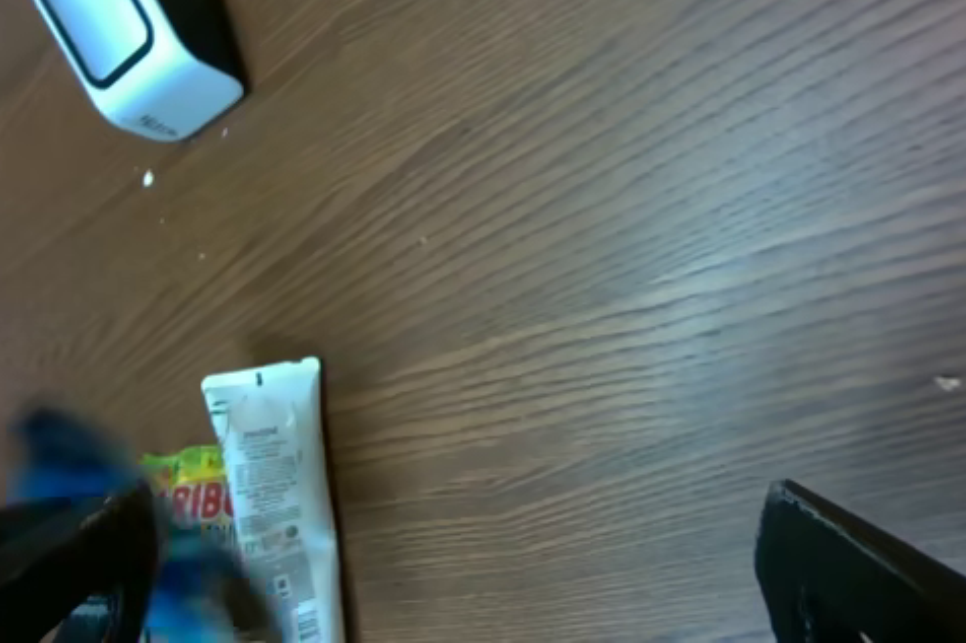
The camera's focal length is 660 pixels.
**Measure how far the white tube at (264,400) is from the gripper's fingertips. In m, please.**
Approximately 0.341m.

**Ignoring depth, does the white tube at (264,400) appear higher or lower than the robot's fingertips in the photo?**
Higher.

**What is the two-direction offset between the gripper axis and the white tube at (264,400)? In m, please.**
Left: 0.120m, then down: 0.171m.

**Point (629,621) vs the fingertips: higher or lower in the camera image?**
Lower.

